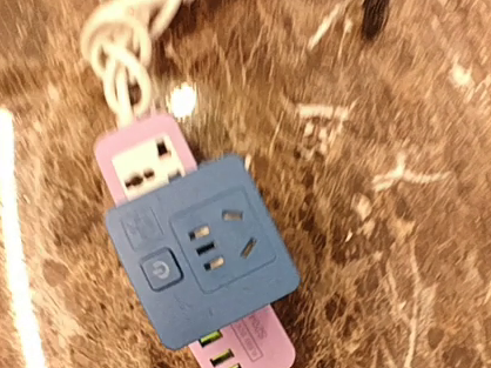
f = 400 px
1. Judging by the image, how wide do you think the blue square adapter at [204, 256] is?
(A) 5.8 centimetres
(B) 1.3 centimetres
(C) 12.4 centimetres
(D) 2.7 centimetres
A
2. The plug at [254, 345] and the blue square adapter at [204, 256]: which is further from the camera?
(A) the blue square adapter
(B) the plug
B
